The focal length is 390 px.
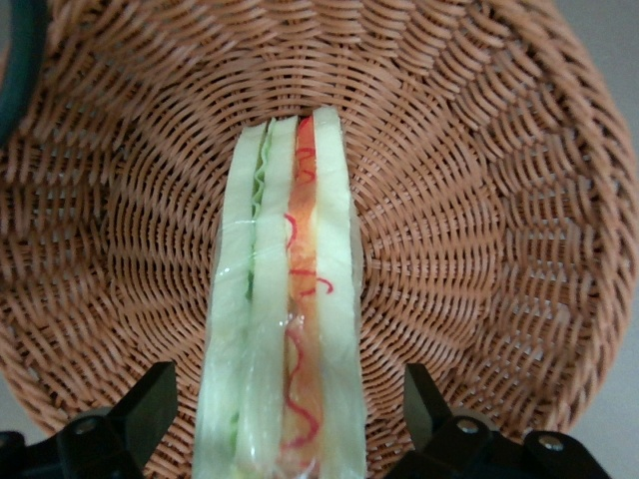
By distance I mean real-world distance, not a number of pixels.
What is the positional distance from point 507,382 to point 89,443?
0.185 meters

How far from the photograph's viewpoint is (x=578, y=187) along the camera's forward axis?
162mm

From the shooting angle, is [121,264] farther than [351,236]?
Yes

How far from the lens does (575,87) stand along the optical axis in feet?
0.475

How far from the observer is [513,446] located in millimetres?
103

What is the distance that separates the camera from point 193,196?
0.202 meters

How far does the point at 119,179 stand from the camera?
20.2 cm

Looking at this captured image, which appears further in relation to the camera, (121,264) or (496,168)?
(121,264)

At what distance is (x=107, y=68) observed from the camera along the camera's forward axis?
16.9 centimetres

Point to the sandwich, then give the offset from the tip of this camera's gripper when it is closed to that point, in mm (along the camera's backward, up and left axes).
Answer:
(285, 329), offset (42, 26, 0)

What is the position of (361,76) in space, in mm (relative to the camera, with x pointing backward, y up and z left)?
(-183, 80, -19)

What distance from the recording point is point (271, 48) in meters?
0.181

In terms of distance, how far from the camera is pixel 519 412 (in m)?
0.189

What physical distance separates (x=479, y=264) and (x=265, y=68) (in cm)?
14.7

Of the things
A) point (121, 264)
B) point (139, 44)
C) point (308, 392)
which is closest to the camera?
point (308, 392)

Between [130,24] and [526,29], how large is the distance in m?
0.156

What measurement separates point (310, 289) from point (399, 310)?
9.8 cm

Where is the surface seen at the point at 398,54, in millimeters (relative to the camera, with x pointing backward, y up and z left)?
(-178, 88, -35)
